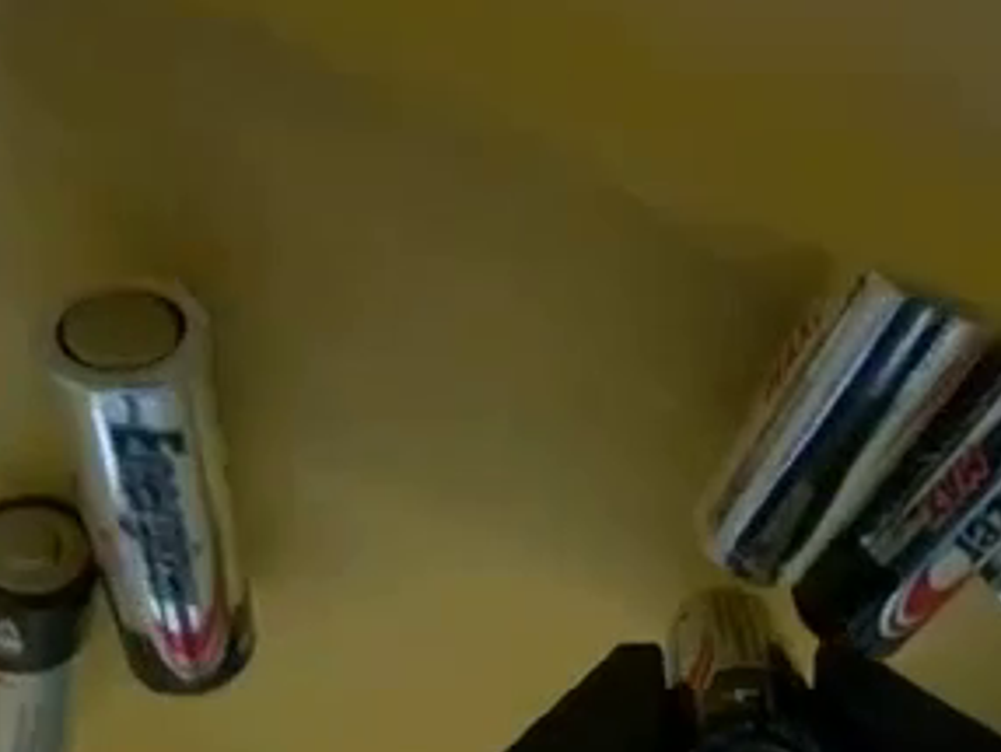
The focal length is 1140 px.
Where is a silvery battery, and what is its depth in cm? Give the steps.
Location: (127, 344)
Edge pixels: (81, 501), (227, 478)
Size in pixels = sqrt((227 - 81)^2 + (501 - 478)^2) = 148 px
Actual size ≈ 1.3 cm
Distance from the camera = focal length * actual size / size in pixels = 1140 * 1.3 / 148 = 10.0 cm
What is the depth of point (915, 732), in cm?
8.1
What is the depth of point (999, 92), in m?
0.09
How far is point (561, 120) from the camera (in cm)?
9.0
